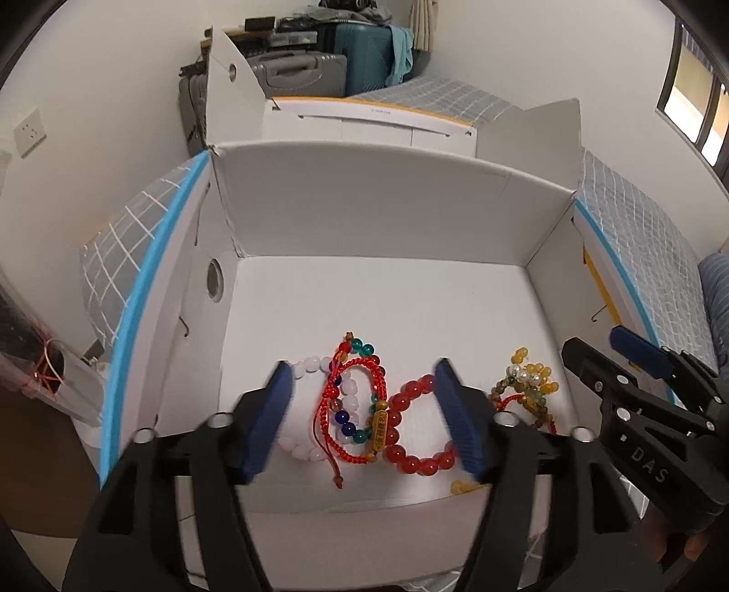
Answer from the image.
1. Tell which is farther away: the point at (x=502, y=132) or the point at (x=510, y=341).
the point at (x=502, y=132)
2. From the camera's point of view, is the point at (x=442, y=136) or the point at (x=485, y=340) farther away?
the point at (x=442, y=136)
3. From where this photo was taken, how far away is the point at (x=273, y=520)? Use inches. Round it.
6 in
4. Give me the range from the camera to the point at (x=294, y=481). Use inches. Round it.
6 in
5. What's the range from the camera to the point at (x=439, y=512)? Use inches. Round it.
6 in
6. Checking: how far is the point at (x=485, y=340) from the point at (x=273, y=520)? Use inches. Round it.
9 in
